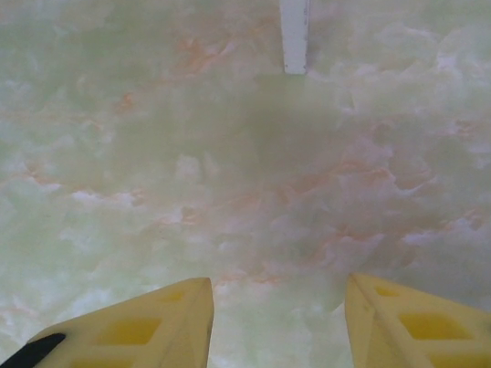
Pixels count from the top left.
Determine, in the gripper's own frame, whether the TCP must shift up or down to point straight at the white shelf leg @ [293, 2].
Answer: up
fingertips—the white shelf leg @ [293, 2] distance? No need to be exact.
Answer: approximately 11cm
